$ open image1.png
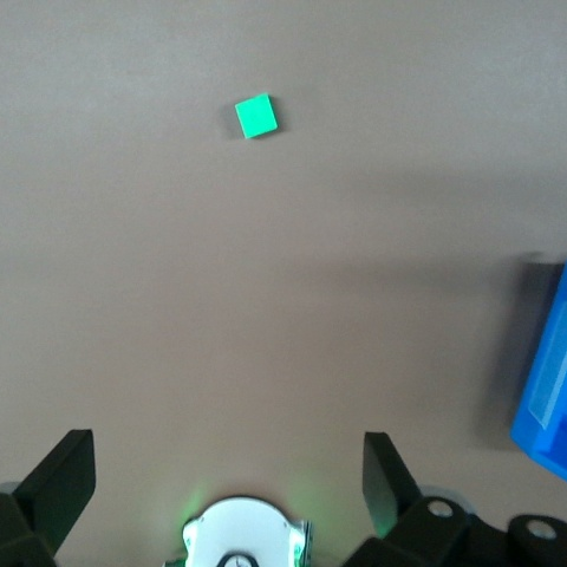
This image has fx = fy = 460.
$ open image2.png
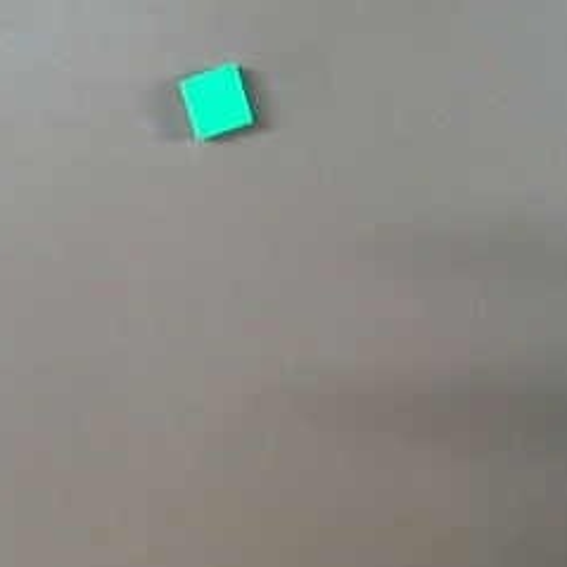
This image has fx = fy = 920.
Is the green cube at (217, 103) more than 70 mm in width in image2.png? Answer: no
